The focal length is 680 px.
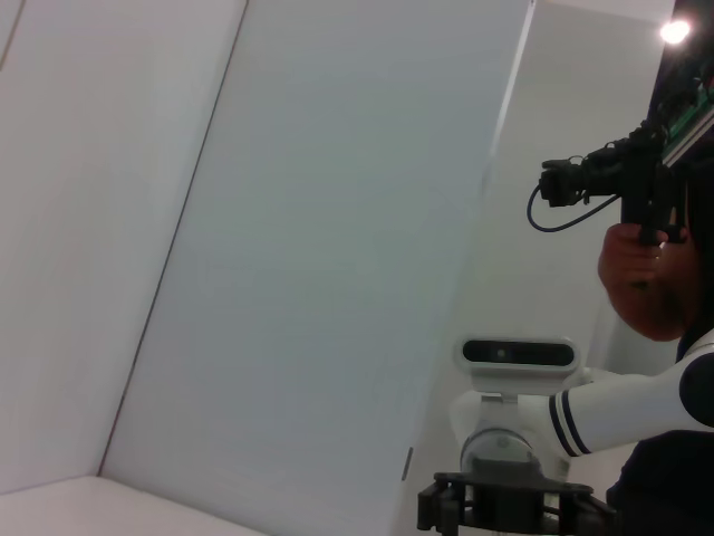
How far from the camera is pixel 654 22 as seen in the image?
6.621 ft

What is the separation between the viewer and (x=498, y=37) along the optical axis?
37.39 inches

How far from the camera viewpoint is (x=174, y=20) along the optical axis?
826 millimetres

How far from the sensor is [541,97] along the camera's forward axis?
202.6 centimetres

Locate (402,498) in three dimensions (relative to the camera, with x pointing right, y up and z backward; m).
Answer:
(0.067, -0.292, -0.877)

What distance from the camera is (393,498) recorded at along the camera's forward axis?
86.8 cm

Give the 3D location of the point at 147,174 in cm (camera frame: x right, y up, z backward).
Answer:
(-25.2, 12.1, -85.3)

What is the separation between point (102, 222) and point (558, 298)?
145.5cm

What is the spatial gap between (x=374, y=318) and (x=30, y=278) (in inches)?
16.45

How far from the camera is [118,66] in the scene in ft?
2.437

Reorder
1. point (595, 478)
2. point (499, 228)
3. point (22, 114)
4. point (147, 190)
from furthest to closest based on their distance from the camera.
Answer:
1. point (499, 228)
2. point (595, 478)
3. point (147, 190)
4. point (22, 114)

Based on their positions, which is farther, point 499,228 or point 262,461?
point 499,228

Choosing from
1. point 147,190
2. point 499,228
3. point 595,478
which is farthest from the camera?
point 499,228

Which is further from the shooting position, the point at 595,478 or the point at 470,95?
the point at 595,478

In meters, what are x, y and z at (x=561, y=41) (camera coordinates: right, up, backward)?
(0.631, 0.685, -2.043)

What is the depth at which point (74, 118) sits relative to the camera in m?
0.693

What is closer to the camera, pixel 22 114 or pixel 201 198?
pixel 22 114

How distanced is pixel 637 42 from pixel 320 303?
1579 mm

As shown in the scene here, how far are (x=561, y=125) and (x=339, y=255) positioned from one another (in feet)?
4.324

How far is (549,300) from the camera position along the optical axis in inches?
76.42

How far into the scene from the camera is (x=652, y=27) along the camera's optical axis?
201.7 centimetres

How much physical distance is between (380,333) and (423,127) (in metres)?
0.290

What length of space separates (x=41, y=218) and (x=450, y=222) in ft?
1.638
